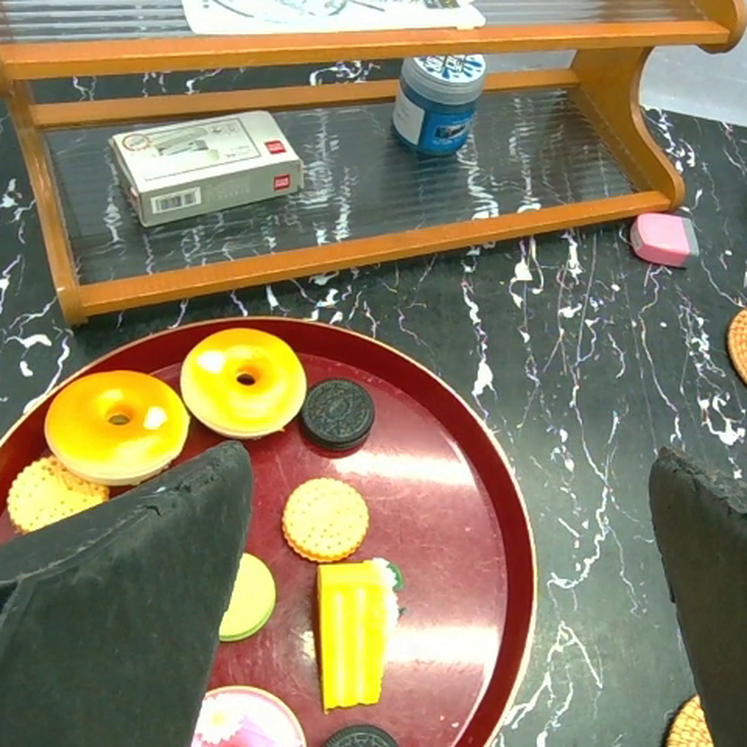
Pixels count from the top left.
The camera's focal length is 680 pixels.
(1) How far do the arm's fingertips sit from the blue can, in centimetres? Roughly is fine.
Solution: Looks like 43 cm.
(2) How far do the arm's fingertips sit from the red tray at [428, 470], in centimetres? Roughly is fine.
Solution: Looks like 28 cm.
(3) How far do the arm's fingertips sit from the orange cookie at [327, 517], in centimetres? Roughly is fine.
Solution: Looks like 25 cm.
